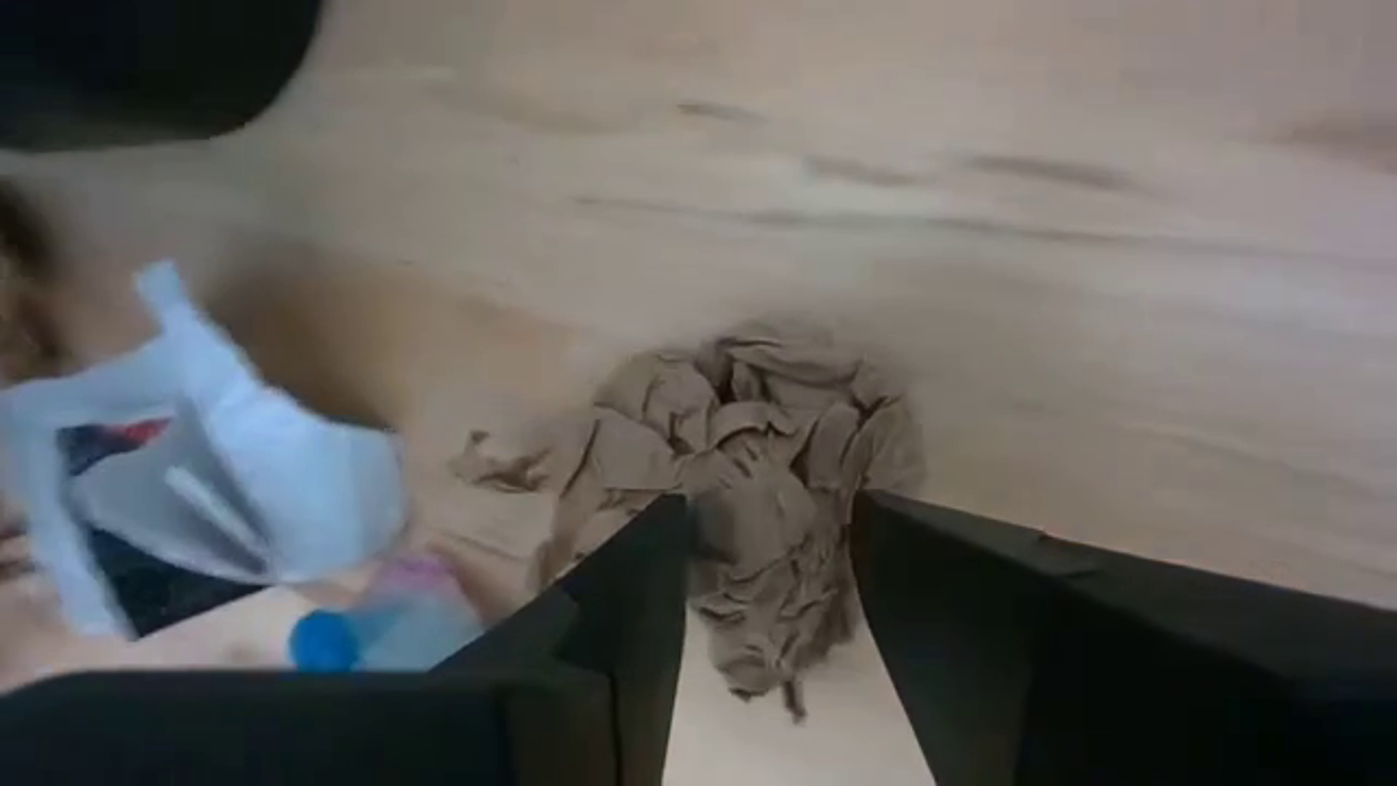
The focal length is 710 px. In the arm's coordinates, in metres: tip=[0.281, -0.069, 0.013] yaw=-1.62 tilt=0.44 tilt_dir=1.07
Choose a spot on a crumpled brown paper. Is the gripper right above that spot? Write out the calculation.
Crumpled brown paper: at (743, 492)
Spot straight below the gripper: (777, 510)
Error right in the picture ≈ -0.006 m
Error up in the picture ≈ 0.002 m
Picture right, in the arm's axes = (cos(yaw), sin(yaw)) = (cos(-1.62), sin(-1.62)) = (-0.049, -0.999)
Picture up, in the arm's axes = (-sin(yaw), cos(yaw)) = (0.999, -0.049)
Move = error right × picture right + error up × picture up = -0.006 × (-0.049, -0.999) + 0.002 × (0.999, -0.049) = (0.002, 0.006) m
Goal = tip + move = (0.281, -0.069) + (0.002, 0.006) = (0.283, -0.063) m
Length of the move = √(0.002² + 0.006²) = 0.006 m
Lined up (within 0.02 m)? 0.006 < 0.02, so yes
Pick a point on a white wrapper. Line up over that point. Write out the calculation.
White wrapper: at (208, 472)
Spot straight below the gripper: (777, 510)
Error right in the picture ≈ -0.116 m
Error up in the picture ≈ -0.004 m
Picture right, in the arm's axes = (cos(yaw), sin(yaw)) = (cos(-1.62), sin(-1.62)) = (-0.049, -0.999)
Picture up, in the arm's axes = (-sin(yaw), cos(yaw)) = (0.999, -0.049)
Move = error right × picture right + error up × picture up = -0.116 × (-0.049, -0.999) + (-0.004) × (0.999, -0.049) = (0.002, 0.116) m
Goal = tip + move = (0.281, -0.069) + (0.002, 0.116) = (0.283, 0.047) m
Length of the move = √(0.002² + 0.116²) = 0.116 m
Lined up before moving (within 0.02 m)? 0.116 ≥ 0.02, so no
